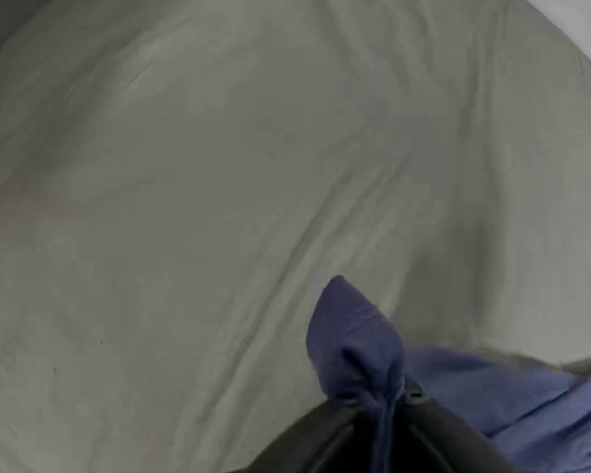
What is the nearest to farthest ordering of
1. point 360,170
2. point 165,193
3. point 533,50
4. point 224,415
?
point 224,415 < point 165,193 < point 360,170 < point 533,50

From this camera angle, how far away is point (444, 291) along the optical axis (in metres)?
0.22

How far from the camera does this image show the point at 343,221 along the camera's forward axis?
224mm

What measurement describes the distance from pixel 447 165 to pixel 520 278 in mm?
134

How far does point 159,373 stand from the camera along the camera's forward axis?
176mm

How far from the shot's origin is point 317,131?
24.2cm

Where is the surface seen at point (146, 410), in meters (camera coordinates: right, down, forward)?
(-0.104, 0.107, 0.167)

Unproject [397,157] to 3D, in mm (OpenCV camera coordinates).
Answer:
(86, -70, 249)

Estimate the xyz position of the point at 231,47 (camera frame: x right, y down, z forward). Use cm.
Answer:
(-7.0, -17.5, 25.4)

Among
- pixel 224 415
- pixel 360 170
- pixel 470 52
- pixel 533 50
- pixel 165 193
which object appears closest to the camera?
pixel 224 415

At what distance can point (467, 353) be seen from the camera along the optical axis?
0.20m

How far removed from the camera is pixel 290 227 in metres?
0.22

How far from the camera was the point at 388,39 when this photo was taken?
0.30 metres

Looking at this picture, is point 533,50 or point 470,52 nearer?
point 470,52

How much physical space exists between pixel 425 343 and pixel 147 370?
0.20 metres

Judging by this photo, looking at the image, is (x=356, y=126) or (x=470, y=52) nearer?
(x=356, y=126)

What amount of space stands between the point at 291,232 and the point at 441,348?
0.14m

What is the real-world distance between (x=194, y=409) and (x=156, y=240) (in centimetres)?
11.2

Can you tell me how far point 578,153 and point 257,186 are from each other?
1.645 ft

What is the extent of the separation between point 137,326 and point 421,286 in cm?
20.6

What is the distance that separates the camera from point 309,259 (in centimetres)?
21.2

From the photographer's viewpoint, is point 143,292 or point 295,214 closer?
point 143,292

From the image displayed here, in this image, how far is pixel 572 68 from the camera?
466mm
